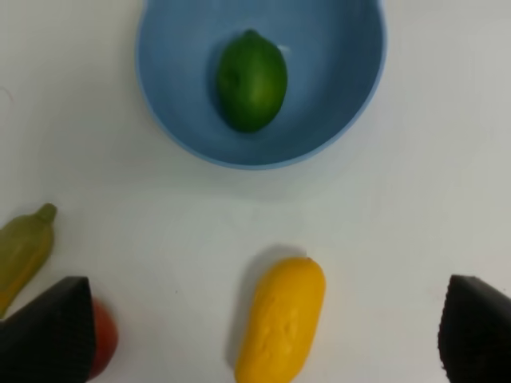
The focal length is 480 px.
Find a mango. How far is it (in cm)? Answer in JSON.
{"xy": [282, 319], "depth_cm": 37.1}
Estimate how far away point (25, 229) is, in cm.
39.5
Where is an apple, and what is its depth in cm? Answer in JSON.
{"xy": [104, 339], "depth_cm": 39.6}
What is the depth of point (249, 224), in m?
0.431
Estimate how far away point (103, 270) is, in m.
0.440
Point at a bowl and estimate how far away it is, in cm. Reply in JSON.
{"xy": [351, 104], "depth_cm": 35.9}
